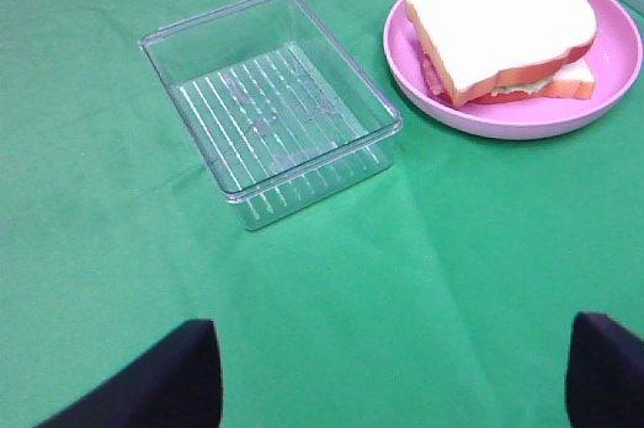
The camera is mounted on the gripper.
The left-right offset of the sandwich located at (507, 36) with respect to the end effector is 9.6 cm right.
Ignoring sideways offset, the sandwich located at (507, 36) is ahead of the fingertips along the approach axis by 38.6 cm.
